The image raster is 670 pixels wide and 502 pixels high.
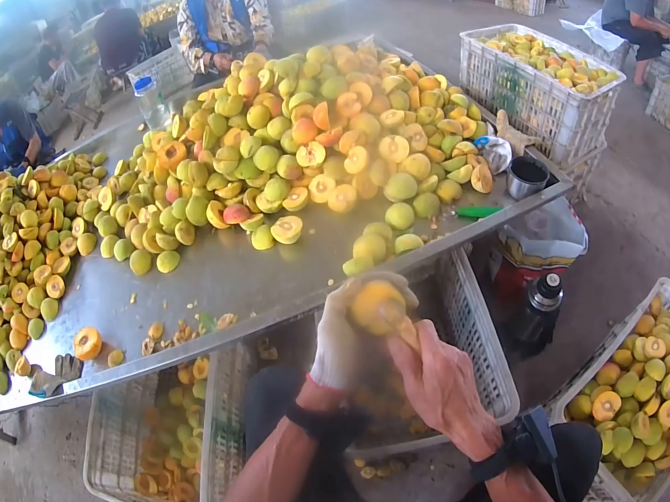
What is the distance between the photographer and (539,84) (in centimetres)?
85.3

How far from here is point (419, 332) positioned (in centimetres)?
37.0

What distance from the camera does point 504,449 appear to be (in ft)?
0.985

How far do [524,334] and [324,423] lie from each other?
66.3 centimetres

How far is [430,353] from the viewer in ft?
1.158

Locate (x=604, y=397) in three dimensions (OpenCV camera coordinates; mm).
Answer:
(549, 329, 533)

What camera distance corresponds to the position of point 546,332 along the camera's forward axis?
2.542ft

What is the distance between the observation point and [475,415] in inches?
13.10

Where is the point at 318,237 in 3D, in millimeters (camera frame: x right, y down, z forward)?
(-35, -28, 736)

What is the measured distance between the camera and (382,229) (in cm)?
69.4

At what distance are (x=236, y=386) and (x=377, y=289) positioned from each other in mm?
638

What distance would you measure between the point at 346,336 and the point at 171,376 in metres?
0.836

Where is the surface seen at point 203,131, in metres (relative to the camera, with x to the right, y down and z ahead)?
(-0.334, -0.287, 0.800)

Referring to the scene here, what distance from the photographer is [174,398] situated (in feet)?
2.934

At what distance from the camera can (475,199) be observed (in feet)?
2.420
